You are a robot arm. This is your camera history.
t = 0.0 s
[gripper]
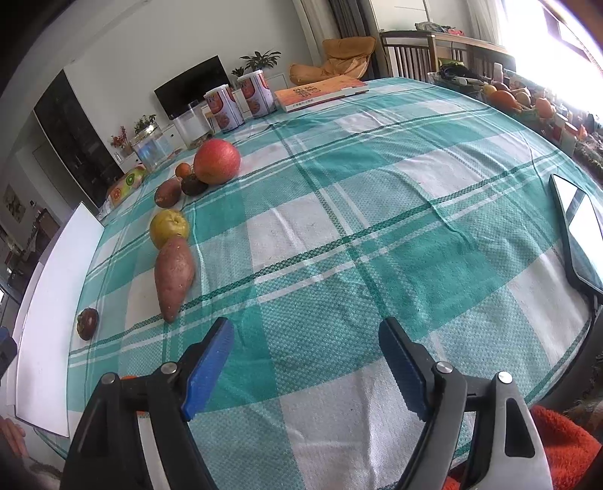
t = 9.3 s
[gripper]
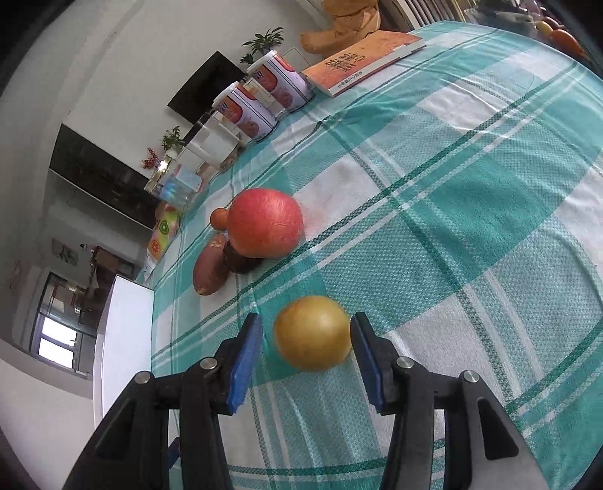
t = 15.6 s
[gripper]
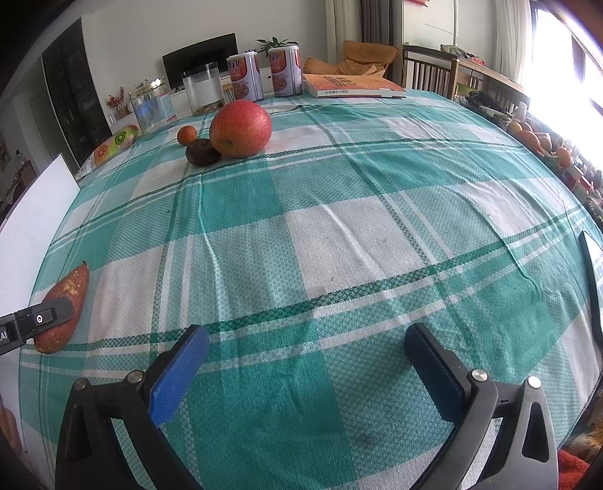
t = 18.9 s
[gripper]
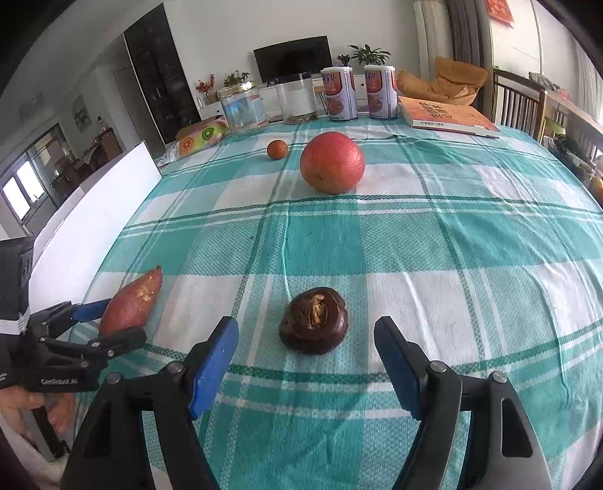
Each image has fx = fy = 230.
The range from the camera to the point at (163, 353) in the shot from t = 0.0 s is 16.2 cm.
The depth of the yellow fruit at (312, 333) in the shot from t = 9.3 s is 12.3 cm.
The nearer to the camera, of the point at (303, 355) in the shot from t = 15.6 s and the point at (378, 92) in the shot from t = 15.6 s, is the point at (303, 355) in the shot from t = 15.6 s.
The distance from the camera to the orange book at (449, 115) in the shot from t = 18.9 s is 33.5 cm.
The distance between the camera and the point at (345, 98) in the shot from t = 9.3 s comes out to 27.6 cm.
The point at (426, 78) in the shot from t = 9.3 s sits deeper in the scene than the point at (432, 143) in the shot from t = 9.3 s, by 3.2 cm.
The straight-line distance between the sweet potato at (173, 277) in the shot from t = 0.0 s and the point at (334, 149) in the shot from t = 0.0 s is 24.4 cm.
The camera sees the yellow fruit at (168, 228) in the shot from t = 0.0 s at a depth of 21.6 cm.
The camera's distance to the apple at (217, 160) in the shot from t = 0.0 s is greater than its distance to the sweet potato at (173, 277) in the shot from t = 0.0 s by 9.0 cm.
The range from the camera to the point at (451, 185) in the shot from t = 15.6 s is 18.6 cm.
